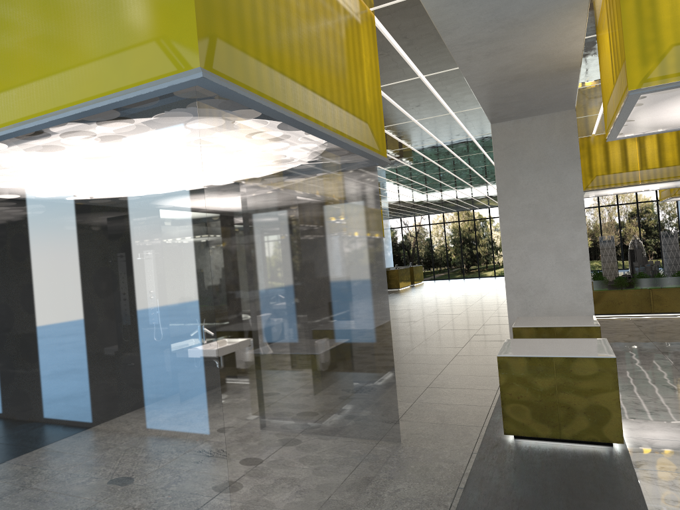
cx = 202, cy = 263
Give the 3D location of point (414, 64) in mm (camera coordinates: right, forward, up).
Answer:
(3804, 10146, 3561)

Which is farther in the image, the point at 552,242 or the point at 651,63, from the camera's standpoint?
the point at 552,242

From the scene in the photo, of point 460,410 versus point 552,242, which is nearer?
point 460,410

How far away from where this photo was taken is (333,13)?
20.7ft

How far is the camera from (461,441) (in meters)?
7.68

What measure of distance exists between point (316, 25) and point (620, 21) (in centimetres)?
354

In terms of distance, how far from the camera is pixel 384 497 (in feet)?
20.0

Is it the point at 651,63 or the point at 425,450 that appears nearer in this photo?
the point at 651,63

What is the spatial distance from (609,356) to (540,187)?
6.63 metres

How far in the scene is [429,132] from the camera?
52.5 ft

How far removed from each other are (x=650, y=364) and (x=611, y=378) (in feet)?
19.5

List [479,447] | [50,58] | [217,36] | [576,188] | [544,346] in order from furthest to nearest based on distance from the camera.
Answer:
[576,188] → [544,346] → [479,447] → [50,58] → [217,36]

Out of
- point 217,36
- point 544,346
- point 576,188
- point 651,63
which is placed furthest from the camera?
point 576,188

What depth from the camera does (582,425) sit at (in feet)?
23.1

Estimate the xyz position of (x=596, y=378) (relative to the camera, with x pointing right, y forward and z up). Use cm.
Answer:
(482, 694, -141)

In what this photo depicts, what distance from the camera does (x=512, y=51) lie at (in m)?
8.13

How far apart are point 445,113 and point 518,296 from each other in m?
4.65

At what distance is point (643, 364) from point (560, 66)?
6.45 m

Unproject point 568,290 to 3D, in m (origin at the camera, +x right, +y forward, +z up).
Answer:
(7.86, 12.16, -0.58)

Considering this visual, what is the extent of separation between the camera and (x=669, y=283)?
1795 cm

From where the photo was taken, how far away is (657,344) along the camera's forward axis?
523 inches

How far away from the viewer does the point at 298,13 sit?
540 centimetres

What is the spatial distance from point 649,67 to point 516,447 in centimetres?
470
